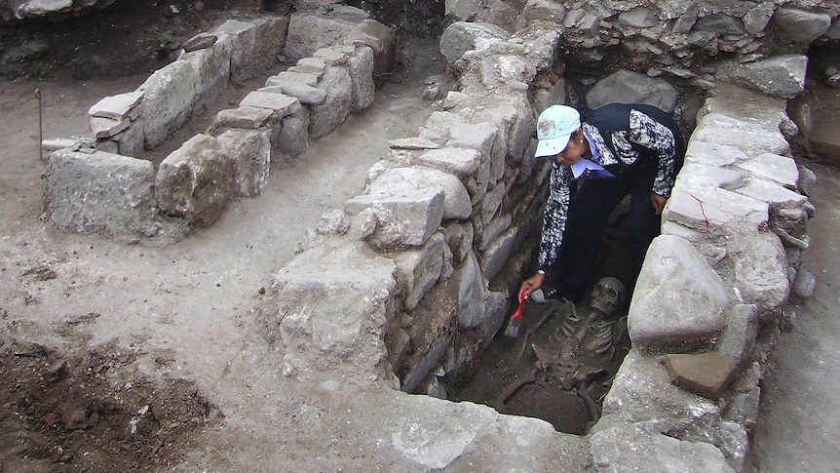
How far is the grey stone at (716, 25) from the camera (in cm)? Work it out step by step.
Endpoints: (694, 24), (746, 32)
Real span ≈ 35.3 cm
Span in pixels = sqrt((746 - 694)^2 + (32 - 24)^2) = 53 px
Focal length ≈ 770 px
Distance from the camera = focal length * real span / span in pixels = 770 * 35.3 / 53 = 512.8 cm
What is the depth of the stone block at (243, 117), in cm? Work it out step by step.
Endpoints: (216, 115), (269, 119)
Real span ≈ 31.7 cm
Span in pixels = sqrt((269 - 216)^2 + (119 - 115)^2) = 53 px
Distance from the camera = focal length * real span / span in pixels = 770 * 31.7 / 53 = 460.5 cm
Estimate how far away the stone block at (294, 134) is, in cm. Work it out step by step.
Endpoints: (301, 106), (293, 158)
Real span ≈ 33.3 cm
Span in pixels = sqrt((301 - 293)^2 + (158 - 106)^2) = 53 px
Distance from the camera = focal length * real span / span in pixels = 770 * 33.3 / 53 = 483.8 cm
